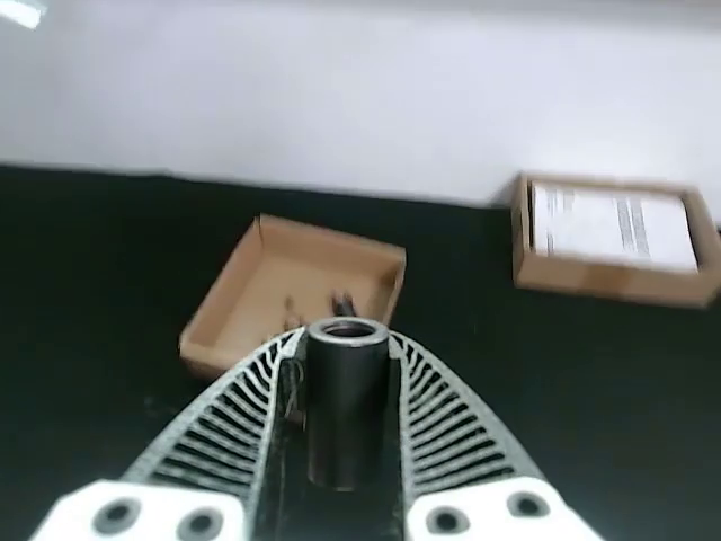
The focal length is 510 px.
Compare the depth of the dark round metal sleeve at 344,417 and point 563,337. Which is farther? Between the dark round metal sleeve at 344,417 and point 563,337, the object deeper in the scene is point 563,337.
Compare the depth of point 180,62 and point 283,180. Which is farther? Between point 180,62 and point 283,180, the object deeper in the scene is point 283,180.
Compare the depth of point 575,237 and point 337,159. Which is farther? Between point 575,237 and point 337,159, the object deeper in the scene is point 337,159.
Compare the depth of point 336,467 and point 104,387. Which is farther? Between point 336,467 and point 104,387, the object deeper in the scene is point 104,387.
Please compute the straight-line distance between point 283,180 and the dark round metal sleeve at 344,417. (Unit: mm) Straight-line distance, point 283,180 to the dark round metal sleeve at 344,417: 516 mm.
